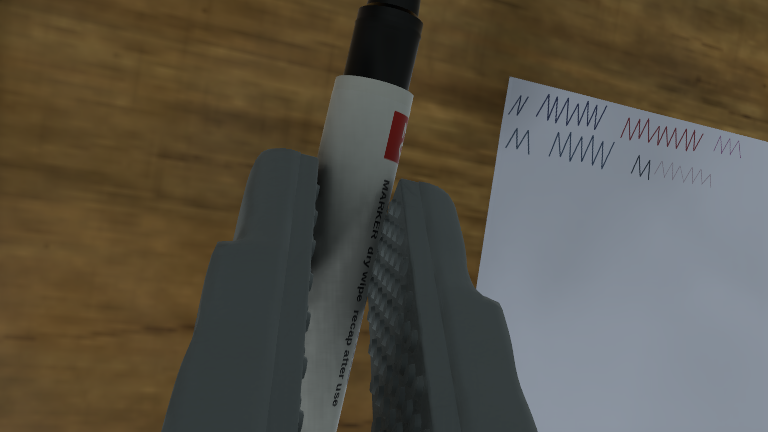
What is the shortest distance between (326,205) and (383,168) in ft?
0.040

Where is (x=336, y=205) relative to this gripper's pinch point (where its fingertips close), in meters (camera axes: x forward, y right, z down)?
(-0.022, 0.000, 0.007)

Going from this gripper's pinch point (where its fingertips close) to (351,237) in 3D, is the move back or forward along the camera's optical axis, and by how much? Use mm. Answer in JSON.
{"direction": "back", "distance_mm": 21}

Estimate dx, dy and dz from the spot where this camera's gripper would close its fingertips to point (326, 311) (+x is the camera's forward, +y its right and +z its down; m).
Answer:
(-0.022, -0.002, 0.025)

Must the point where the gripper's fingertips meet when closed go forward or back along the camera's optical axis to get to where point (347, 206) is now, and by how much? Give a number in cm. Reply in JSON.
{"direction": "back", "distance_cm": 2.2}

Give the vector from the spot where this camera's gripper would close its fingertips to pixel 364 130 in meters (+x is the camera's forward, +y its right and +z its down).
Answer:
(-0.021, 0.005, -0.007)

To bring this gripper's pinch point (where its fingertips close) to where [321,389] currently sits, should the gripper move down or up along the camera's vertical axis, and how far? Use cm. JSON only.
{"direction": "down", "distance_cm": 3.9}

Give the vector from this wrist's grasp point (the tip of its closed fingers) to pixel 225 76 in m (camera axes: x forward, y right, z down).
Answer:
(0.036, -0.032, -0.027)

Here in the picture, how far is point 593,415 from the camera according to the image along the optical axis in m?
0.233

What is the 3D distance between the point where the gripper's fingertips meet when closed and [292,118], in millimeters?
49

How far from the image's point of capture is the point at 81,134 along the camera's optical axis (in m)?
0.170

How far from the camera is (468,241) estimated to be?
0.693ft

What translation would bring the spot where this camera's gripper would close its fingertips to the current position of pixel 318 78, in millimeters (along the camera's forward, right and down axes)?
(45, -10, -29)

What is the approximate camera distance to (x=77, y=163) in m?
0.170

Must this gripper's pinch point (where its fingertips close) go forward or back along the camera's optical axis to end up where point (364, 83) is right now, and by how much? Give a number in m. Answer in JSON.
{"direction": "back", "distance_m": 0.021}

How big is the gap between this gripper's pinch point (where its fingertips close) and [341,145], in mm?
21

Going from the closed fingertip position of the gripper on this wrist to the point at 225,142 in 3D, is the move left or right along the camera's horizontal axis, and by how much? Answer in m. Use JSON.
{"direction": "left", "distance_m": 0.033}

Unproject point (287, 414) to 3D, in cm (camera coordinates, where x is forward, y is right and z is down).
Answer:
(7.4, -1.0, 2.1)

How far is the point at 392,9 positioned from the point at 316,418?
0.241 feet
